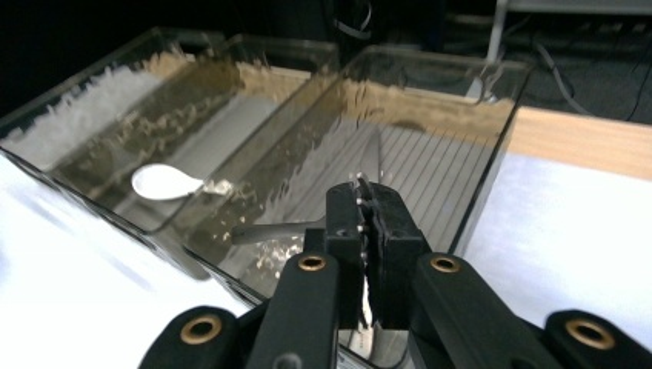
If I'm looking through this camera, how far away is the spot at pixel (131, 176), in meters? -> Its depth is about 0.370 m.
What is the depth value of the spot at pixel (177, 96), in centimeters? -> That's 38.8 cm.
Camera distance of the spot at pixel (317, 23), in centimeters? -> Depth: 133.9 cm.
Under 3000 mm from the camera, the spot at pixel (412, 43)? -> Yes
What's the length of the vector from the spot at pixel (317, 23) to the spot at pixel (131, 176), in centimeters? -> roughly 117.3 cm
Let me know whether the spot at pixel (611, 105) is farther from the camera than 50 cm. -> Yes
